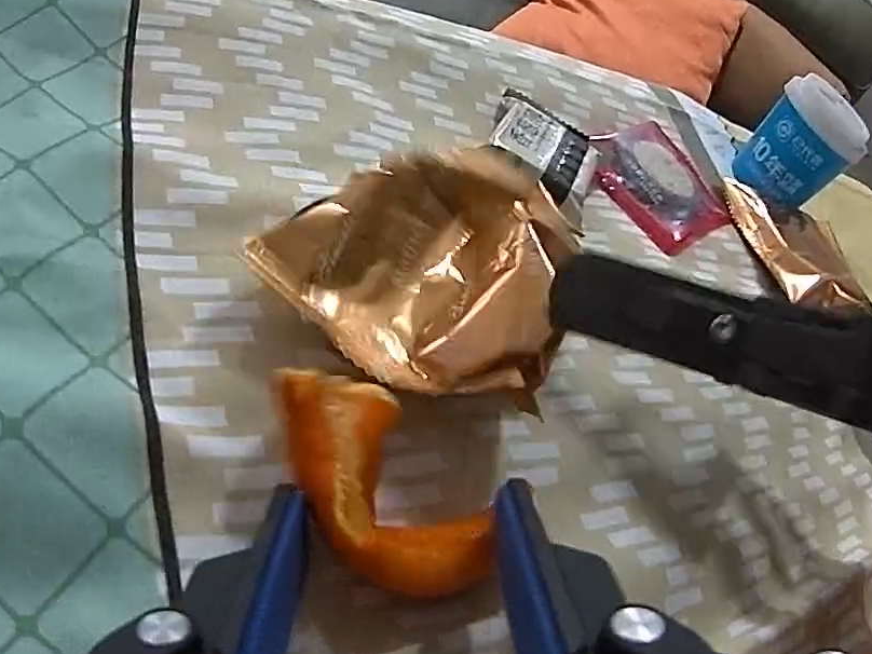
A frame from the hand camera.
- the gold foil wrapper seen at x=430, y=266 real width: 6 centimetres.
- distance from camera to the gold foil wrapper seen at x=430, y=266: 16 centimetres.
